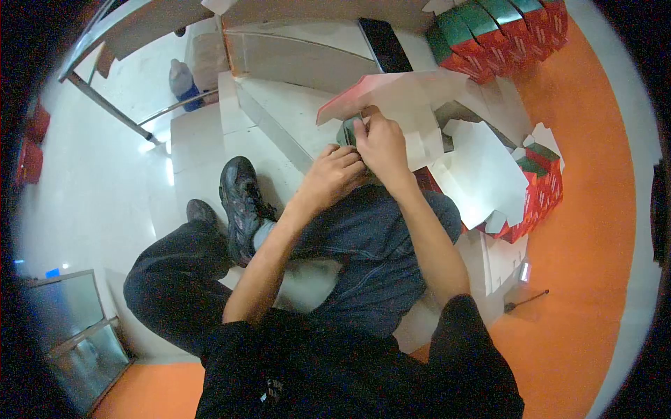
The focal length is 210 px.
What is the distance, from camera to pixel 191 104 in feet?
2.654

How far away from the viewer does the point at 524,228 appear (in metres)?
0.451

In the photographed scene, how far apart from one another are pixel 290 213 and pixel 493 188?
1.468ft

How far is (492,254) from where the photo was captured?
576 millimetres

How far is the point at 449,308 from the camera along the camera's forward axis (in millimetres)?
287

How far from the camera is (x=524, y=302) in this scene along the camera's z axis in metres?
0.581

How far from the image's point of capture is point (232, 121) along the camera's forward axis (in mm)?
522

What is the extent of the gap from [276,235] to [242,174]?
219mm

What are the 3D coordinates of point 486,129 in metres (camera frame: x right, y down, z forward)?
(0.315, -0.179, 0.358)

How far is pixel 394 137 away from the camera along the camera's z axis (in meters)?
0.284

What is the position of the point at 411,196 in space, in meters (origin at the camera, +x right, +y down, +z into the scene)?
(0.099, -0.023, 0.289)

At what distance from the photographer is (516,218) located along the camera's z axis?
1.220 ft

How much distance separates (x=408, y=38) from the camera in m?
0.360

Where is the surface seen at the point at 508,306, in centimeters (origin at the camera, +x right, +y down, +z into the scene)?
(67.6, 37.9, 60.3)
